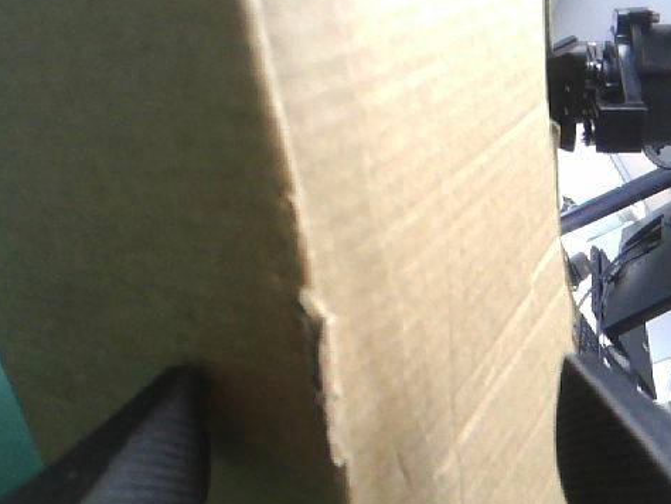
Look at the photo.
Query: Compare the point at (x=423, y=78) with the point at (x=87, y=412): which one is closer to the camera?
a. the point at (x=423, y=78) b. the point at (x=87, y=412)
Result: a
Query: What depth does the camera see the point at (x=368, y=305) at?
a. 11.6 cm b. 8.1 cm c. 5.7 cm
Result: a
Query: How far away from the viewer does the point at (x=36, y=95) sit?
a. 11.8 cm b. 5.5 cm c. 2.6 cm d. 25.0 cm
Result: a
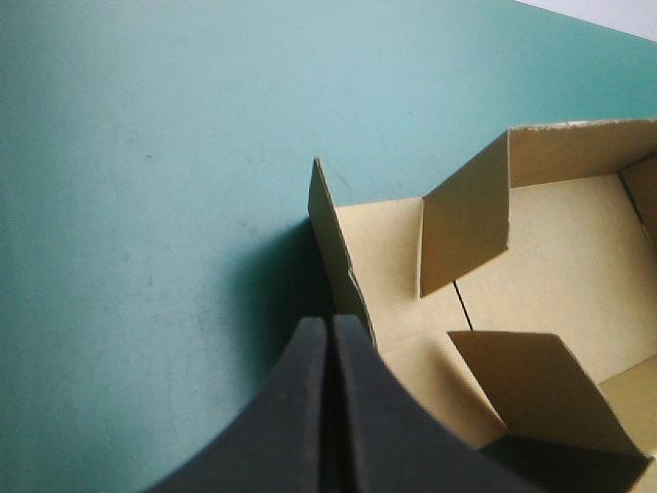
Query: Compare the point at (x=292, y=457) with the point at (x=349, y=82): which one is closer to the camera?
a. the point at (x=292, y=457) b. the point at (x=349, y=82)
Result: a
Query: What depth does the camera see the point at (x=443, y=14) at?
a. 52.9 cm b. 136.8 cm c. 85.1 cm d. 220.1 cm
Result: a
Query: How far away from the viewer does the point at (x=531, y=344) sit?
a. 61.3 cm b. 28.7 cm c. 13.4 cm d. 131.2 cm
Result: b
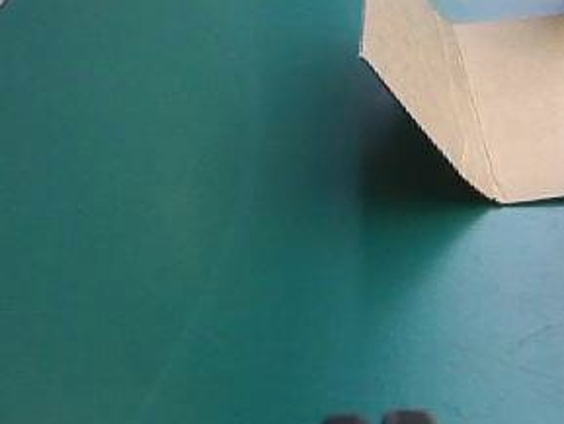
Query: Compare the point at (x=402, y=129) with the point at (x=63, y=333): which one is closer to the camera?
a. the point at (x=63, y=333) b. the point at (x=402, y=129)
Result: a
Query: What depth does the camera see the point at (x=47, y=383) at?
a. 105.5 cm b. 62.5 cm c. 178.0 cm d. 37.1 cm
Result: d
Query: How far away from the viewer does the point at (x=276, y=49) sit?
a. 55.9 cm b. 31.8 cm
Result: a
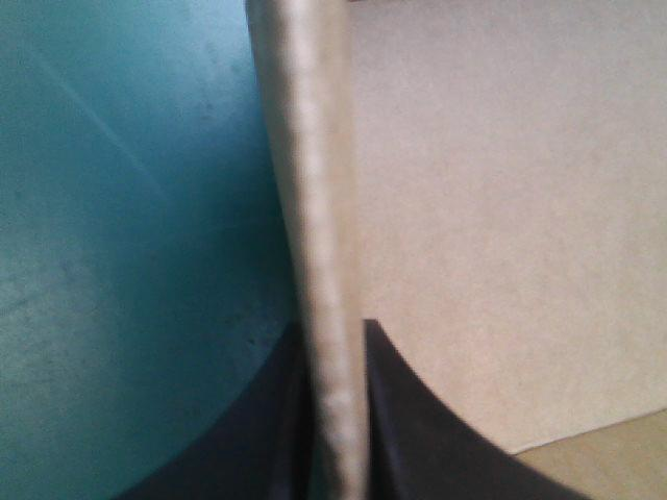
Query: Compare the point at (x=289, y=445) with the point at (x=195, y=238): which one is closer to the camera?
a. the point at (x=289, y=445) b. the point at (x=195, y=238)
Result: a
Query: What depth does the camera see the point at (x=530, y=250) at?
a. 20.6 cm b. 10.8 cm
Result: a
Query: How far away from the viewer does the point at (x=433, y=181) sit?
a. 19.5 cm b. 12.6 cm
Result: a
